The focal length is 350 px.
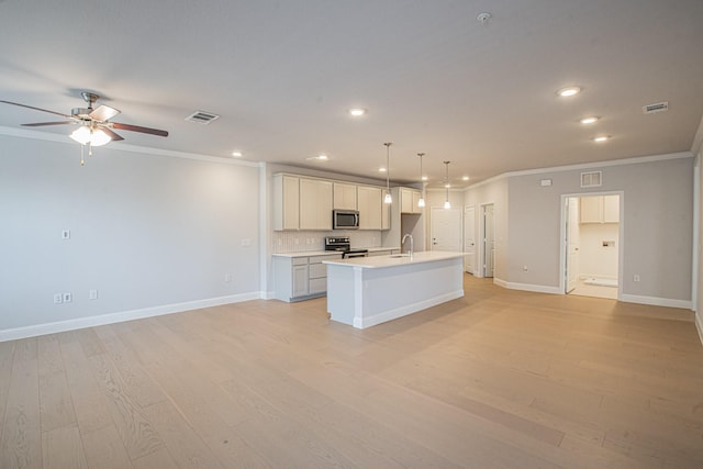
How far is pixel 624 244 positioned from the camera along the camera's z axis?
20.6 feet

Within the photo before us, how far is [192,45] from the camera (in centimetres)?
231

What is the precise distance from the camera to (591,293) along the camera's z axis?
7.09 meters

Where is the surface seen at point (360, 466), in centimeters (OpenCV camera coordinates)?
(5, 135, 202)

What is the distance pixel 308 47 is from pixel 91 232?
438 centimetres

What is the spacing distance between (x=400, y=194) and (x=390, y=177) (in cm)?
61

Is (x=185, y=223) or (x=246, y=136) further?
(x=185, y=223)

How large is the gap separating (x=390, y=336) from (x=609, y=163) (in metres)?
5.42

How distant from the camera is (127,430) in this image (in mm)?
2410

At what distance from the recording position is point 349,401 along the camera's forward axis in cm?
277

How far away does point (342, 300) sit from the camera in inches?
197

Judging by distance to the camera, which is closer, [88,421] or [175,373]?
[88,421]

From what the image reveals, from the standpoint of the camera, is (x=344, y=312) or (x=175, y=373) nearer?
(x=175, y=373)

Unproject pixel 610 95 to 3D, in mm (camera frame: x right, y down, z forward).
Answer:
(2362, -1274, 3170)

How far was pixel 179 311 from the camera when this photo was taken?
5.66 meters

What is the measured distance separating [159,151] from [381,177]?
476cm

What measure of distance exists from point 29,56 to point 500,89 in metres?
3.63

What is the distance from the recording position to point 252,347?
4.00 metres

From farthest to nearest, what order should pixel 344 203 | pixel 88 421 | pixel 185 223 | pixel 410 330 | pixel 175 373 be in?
pixel 344 203
pixel 185 223
pixel 410 330
pixel 175 373
pixel 88 421

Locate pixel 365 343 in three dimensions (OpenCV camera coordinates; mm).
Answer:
(163, 1291, 4121)

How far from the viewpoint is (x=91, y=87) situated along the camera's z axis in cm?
301

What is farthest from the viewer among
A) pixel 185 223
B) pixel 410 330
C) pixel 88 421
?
pixel 185 223

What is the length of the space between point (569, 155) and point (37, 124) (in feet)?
23.0
